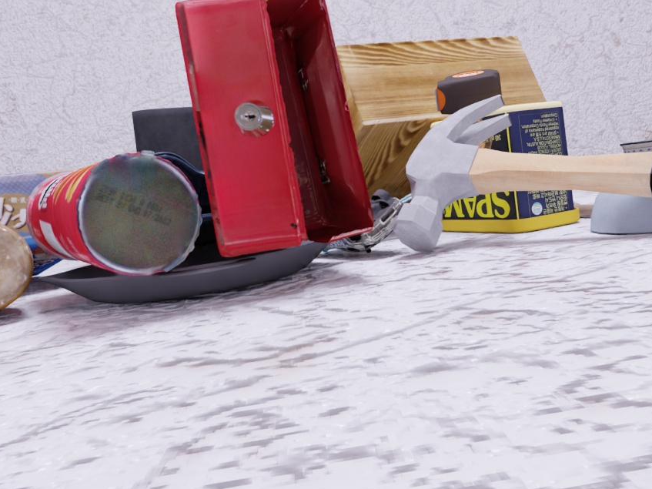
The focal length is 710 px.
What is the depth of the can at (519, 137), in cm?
64.6
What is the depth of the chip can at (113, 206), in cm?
47.8
